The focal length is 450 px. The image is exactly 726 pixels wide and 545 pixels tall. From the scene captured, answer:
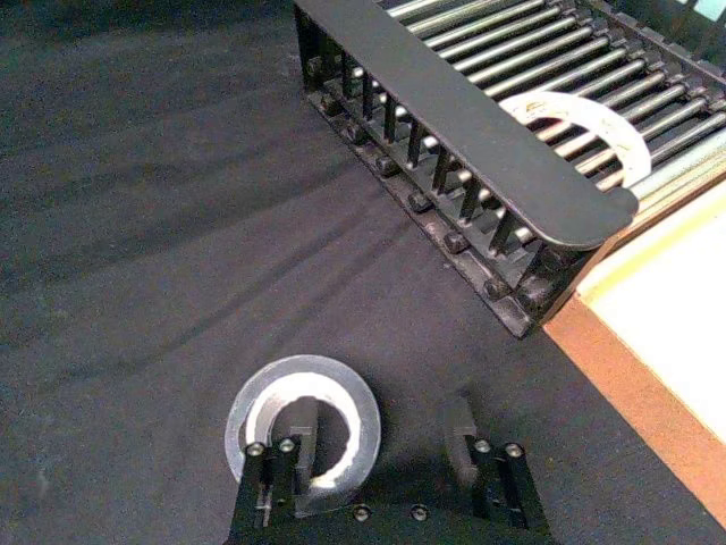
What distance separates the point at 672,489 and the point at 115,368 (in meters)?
0.25

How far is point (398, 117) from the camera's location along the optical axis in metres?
0.27

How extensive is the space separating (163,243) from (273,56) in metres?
0.17

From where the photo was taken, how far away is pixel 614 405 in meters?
0.20

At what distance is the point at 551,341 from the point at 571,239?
0.296 feet

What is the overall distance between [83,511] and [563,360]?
213 millimetres

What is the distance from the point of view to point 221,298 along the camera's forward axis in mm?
225

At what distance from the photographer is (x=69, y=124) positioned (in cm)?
29.5

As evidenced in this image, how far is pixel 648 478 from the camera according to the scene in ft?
0.59

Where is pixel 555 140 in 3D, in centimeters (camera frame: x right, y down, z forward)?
(11.7, -8.6, 27.5)

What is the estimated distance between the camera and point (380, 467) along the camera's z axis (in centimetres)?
18.4

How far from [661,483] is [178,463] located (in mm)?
198

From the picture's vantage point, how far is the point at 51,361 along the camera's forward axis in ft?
0.69

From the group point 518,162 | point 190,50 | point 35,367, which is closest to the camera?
point 518,162

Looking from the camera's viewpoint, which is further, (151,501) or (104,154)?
(104,154)

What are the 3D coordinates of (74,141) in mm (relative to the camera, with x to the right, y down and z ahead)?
(-189, -89, 286)

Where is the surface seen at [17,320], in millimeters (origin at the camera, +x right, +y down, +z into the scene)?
(-173, 21, 220)

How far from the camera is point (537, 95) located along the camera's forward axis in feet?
0.89

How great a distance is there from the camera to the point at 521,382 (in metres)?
0.20

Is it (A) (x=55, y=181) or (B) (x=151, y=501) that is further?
(A) (x=55, y=181)

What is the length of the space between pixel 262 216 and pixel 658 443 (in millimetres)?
218

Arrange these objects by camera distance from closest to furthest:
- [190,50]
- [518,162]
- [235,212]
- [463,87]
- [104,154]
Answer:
[518,162] → [463,87] → [235,212] → [104,154] → [190,50]

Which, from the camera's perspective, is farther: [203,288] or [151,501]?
[203,288]
